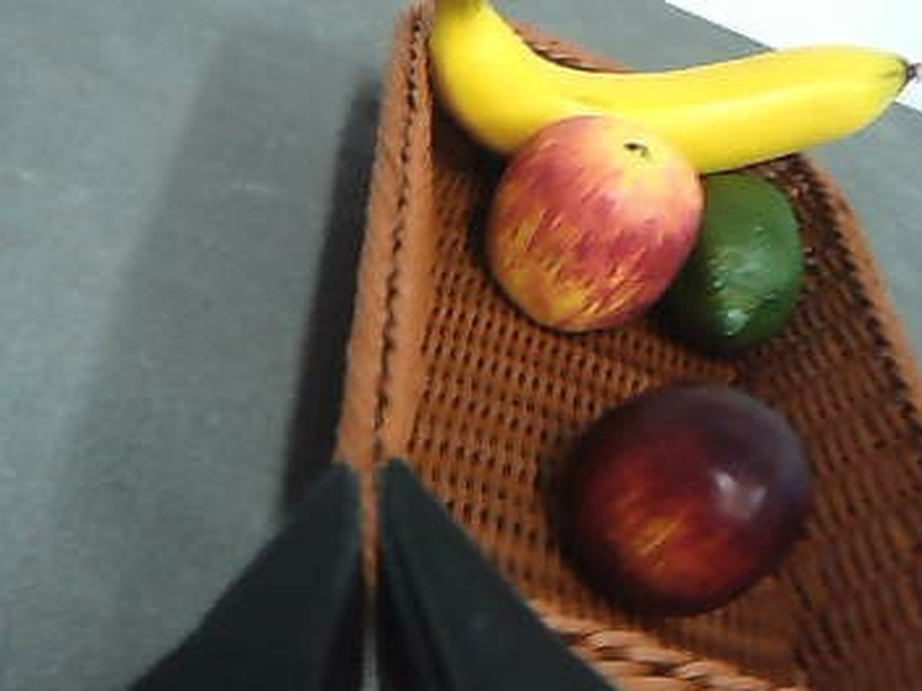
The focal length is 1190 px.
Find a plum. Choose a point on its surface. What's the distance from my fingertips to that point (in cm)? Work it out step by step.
Where the fingertips would meet: pixel (380, 496), depth ~ 12.3 cm
Plum: pixel (690, 493), depth ~ 31.0 cm
Forward = object depth - fingertip depth = 31.0 - 12.3 = 18.7 cm
Right of the fingertips ~ 8.2 cm
Down from the fingertips ~ 4.4 cm
Straight-line distance = sqrt(forward**2 + right**2 + down**2) = sqrt(18.7**2 + 8.2**2 + 4.4**2) = 20.9 cm
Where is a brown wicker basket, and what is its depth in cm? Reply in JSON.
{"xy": [873, 684], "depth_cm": 33.1}
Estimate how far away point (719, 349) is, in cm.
42.9
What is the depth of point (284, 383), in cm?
36.3
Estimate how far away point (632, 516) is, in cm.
31.6
